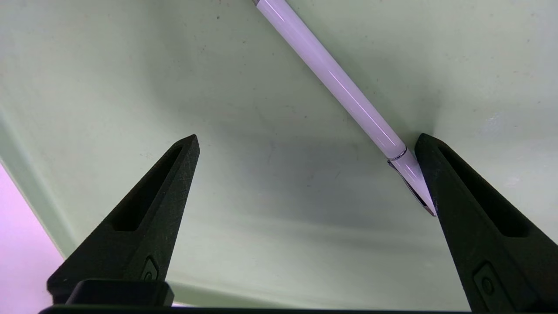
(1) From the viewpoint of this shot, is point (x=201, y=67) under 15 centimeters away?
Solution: yes
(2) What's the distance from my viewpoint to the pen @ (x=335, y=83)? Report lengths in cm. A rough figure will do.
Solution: around 10 centimeters
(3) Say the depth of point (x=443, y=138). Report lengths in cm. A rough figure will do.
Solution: around 10 centimeters
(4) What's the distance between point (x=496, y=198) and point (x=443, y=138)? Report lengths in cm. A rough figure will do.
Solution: around 3 centimeters
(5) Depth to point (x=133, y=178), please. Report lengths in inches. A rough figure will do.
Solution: around 6 inches
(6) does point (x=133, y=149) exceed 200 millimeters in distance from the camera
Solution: no
